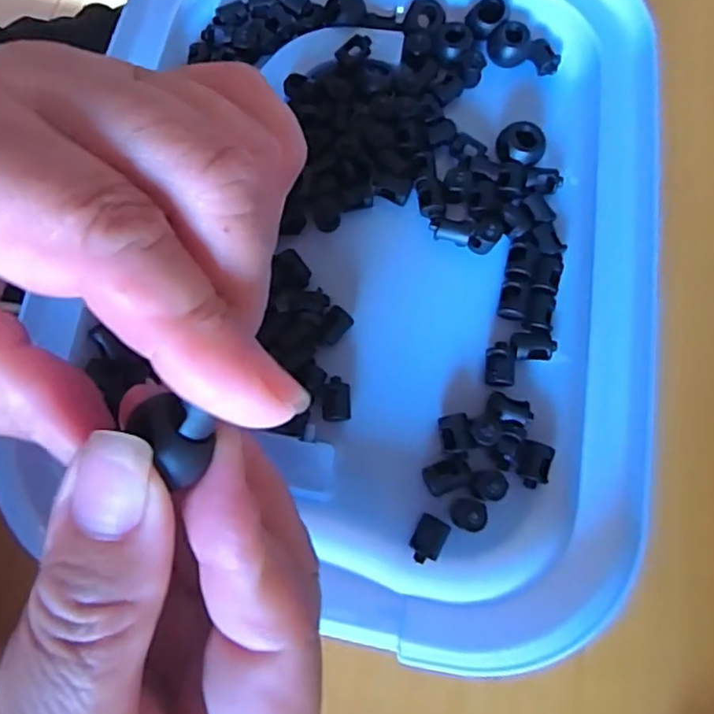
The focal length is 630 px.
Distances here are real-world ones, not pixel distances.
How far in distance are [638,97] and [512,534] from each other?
0.163m

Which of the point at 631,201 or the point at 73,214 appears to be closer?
the point at 73,214

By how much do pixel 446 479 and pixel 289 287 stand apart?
0.279 ft

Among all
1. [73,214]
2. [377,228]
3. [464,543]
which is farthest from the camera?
[377,228]

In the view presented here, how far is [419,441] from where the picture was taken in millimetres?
223

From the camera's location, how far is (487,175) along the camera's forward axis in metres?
0.239

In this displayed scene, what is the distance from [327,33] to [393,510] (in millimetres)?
191

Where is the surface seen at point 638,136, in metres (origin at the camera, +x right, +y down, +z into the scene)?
(0.102, -0.082, 0.234)

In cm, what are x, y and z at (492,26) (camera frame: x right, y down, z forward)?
(5.5, -13.6, 25.0)

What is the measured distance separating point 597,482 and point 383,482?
0.216 feet

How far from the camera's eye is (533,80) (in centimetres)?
26.0

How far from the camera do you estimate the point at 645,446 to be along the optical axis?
0.201 metres

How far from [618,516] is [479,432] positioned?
0.045 m

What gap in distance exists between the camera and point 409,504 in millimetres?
219

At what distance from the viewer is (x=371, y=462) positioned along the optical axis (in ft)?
0.729

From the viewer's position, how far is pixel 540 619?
0.628 feet

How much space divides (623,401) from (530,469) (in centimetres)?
3.6

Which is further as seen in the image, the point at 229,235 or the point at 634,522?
the point at 634,522

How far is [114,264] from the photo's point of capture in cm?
9.3

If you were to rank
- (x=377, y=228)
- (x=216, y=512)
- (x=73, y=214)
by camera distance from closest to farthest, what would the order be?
(x=73, y=214) → (x=216, y=512) → (x=377, y=228)

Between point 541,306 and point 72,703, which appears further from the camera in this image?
point 541,306

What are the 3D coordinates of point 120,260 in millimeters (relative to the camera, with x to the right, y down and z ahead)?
(-37, -15, 94)

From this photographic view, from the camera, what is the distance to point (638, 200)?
0.755ft
